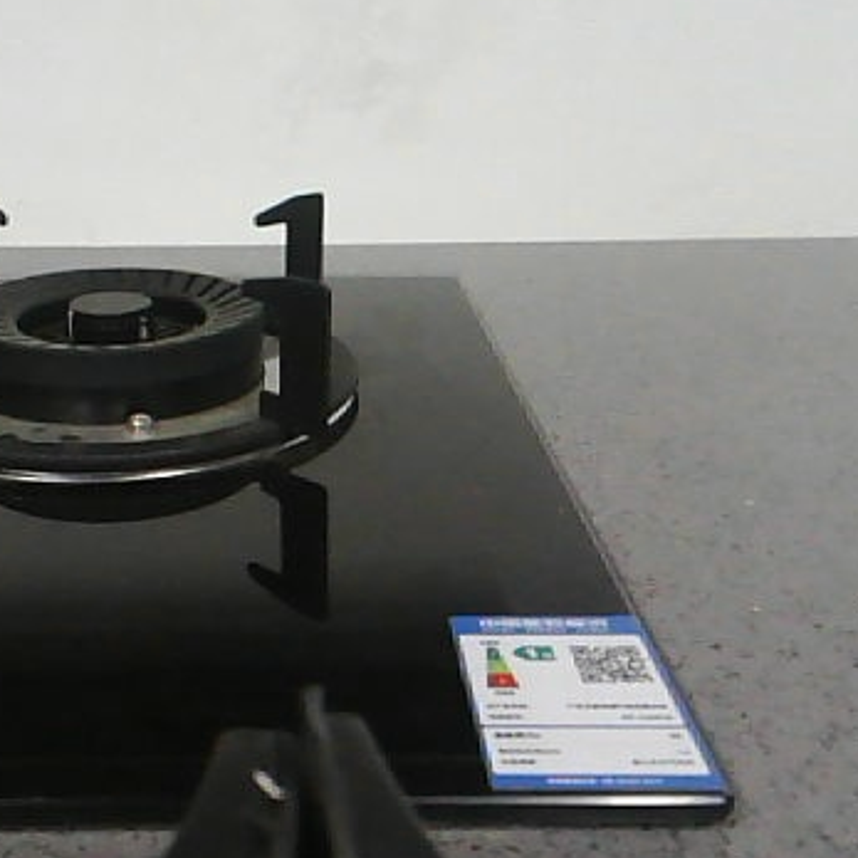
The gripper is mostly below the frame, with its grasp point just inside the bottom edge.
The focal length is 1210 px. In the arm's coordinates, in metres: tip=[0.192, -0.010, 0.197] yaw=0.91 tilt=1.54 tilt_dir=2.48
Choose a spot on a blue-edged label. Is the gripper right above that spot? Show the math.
Blue-edged label: pixel (579, 710)
Spot straight below the gripper: below the picture
Error right in the picture ≈ 0.060 m
Error up in the picture ≈ 0.129 m
Picture right, in the arm's axes = (cos(yaw), sin(yaw)) = (cos(0.91), sin(0.91)) = (0.614, 0.790)
Picture up, in the arm's axes = (-sin(yaw), cos(yaw)) = (-0.790, 0.614)
Move = error right × picture right + error up × picture up = 0.060 × (0.614, 0.790) + 0.129 × (-0.790, 0.614) = (-0.065, 0.127) m
New position = tip + move = (0.192, -0.010) + (-0.065, 0.127) = (0.127, 0.117) m
Distance to move = √((-0.065)² + 0.127²) = 0.143 m
Lined up (within 0.02 m)? 0.143 ≥ 0.02, so no
